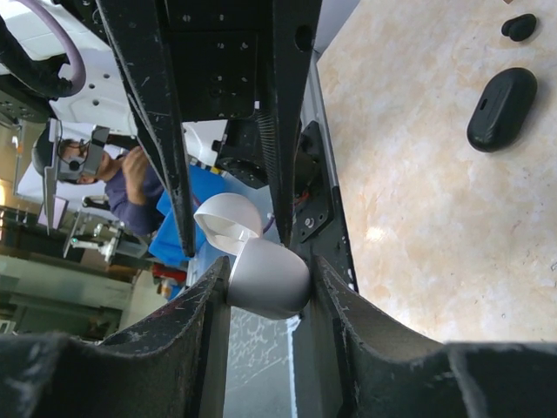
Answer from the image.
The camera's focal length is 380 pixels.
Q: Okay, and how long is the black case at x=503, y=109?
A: About 6.6cm
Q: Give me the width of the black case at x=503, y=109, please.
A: About 3.7cm
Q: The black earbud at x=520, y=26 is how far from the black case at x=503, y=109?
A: About 8.2cm
